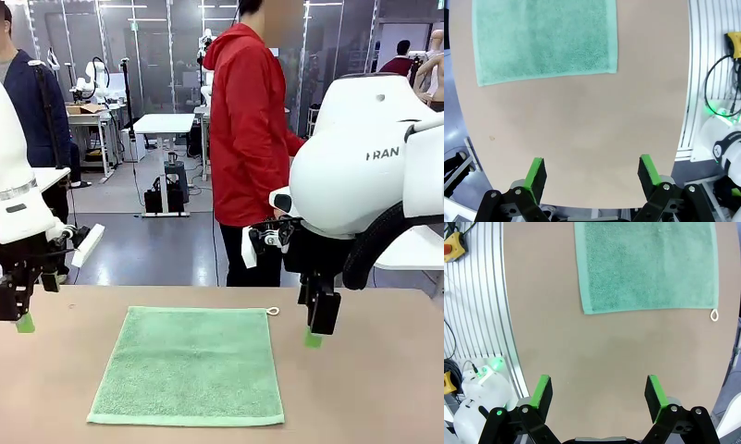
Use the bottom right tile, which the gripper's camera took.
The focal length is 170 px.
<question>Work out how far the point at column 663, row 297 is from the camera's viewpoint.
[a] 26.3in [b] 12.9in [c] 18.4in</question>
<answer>[b]</answer>
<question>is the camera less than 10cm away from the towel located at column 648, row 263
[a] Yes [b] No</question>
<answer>[b]</answer>
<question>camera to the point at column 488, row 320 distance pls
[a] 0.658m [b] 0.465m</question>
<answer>[b]</answer>
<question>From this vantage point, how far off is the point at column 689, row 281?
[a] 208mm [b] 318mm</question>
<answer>[b]</answer>
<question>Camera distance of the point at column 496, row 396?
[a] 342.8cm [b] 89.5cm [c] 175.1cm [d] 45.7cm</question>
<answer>[d]</answer>
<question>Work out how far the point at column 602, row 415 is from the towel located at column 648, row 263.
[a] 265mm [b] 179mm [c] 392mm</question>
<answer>[c]</answer>
